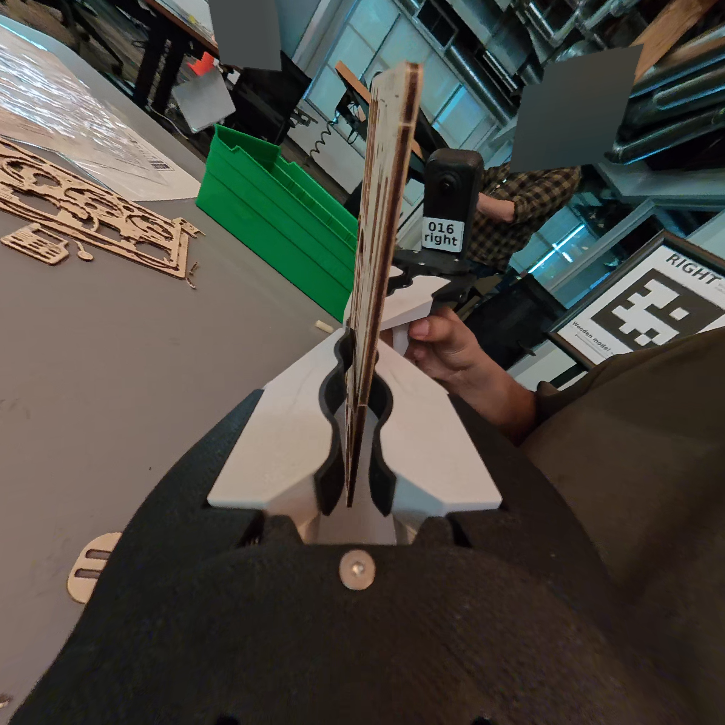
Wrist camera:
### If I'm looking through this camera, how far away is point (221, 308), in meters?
It's 0.313 meters away.

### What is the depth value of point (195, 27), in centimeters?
Roughly 202.9 centimeters from the viewpoint.

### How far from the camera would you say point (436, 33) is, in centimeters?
Around 456.3 centimeters.

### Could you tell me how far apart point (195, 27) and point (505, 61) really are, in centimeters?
About 381.3 centimeters.

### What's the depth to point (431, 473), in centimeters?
It's roughly 7.1 centimeters from the lens.

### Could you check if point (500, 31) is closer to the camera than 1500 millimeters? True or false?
false

